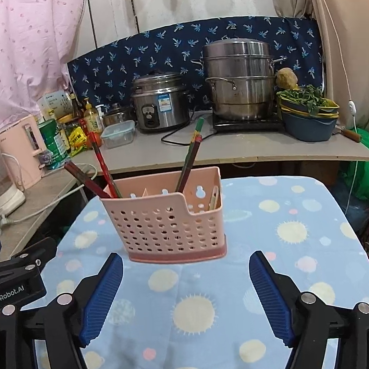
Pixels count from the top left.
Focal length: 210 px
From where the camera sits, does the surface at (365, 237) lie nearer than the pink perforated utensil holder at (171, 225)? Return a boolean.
false
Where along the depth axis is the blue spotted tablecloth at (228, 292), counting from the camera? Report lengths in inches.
about 11.3in
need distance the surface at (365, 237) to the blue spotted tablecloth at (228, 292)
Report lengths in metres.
about 1.032m
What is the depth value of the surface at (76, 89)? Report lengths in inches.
about 43.8in
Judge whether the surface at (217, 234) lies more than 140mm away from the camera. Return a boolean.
true
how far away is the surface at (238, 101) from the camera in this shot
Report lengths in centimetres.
about 72.3cm
